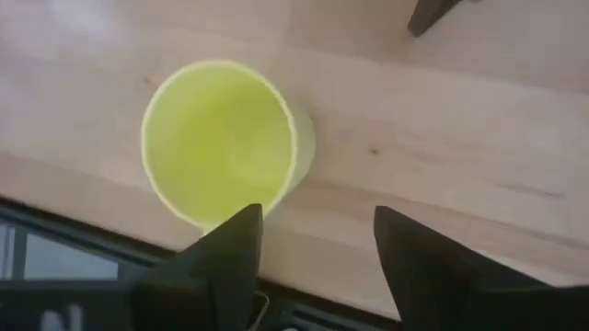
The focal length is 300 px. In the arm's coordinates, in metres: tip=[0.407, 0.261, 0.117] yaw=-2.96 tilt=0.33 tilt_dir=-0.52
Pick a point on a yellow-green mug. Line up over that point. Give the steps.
Yellow-green mug: at (221, 138)
Where the gripper would land: (349, 167)
Gap right in the picture ≈ -0.095 m
Gap up in the picture ≈ 0.021 m
Picture right, in the arm's axes = (cos(yaw), sin(yaw)) = (cos(-2.96), sin(-2.96)) = (-0.984, -0.181)
Picture up, in the arm's axes = (-sin(yaw), cos(yaw)) = (0.181, -0.984)
Move = gap right * picture right + gap up * picture up = -0.095 * (-0.984, -0.181) + 0.021 * (0.181, -0.984) = (0.097, -0.003) m
Goal = tip + move = (0.407, 0.261) + (0.097, -0.003) = (0.504, 0.258) m
Length of the move = sqrt(0.097^2 + (-0.003)^2) = 0.097 m
Lined up before the move (within 0.02 m)? 0.097 >= 0.02, so no
